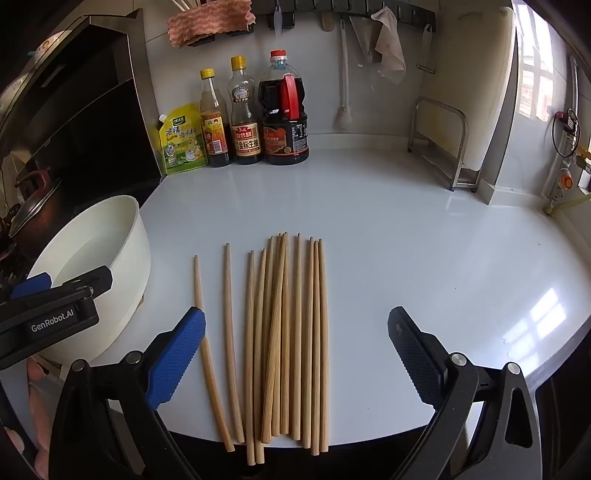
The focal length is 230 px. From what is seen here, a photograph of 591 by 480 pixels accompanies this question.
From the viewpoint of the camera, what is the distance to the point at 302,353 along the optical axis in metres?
0.190

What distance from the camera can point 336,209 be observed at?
34.2cm

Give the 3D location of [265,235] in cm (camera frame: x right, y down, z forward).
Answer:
(-4.3, -2.3, 30.9)

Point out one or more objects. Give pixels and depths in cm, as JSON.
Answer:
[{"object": "white counter", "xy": [406, 240], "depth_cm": 28.6}, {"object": "metal rack", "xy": [466, 136], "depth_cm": 29.2}, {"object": "tub", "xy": [126, 259], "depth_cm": 19.2}, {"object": "yellow seasoning pouch", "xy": [181, 144], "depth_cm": 48.1}]

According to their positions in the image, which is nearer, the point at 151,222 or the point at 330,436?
the point at 330,436

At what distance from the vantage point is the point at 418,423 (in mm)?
131

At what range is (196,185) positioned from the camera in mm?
444

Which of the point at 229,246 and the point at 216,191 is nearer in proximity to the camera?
the point at 229,246

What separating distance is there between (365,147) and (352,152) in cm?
5.5

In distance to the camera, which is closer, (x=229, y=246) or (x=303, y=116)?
(x=229, y=246)

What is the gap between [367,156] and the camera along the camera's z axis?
490 millimetres

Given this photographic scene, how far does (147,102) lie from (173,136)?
0.408 ft

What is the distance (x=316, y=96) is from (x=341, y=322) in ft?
1.647

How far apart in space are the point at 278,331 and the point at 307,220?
0.573 ft

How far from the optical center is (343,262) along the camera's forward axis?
26.6cm

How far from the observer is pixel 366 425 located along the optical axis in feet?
0.457

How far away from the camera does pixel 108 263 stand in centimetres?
25.7

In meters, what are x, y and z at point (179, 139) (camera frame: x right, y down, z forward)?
(-0.302, -0.290, 0.475)
